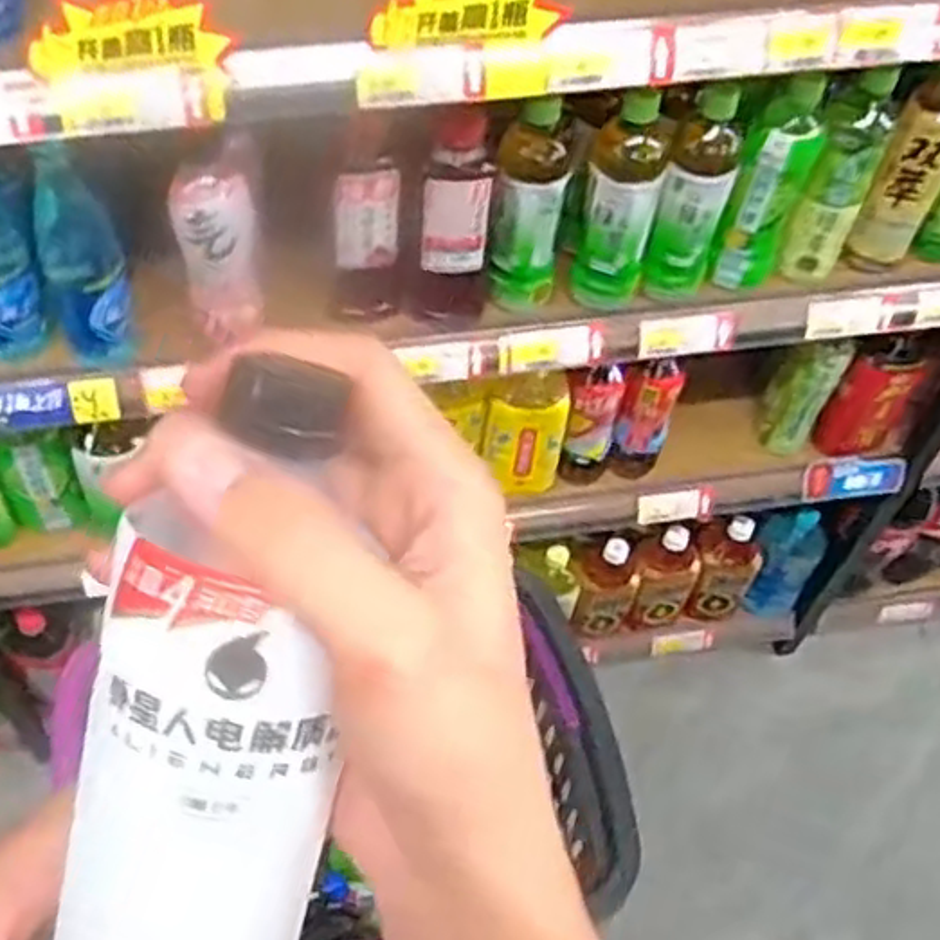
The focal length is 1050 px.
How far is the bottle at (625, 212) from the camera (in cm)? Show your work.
Edges: (642, 88), (598, 309)
True size: about 20.2 cm
Size in pixels = sqrt((642 - 598)^2 + (309 - 88)^2) = 225 px
Distance from the camera = focal length * true size / size in pixels = 1050 * 20.2 / 225 = 94.3 cm
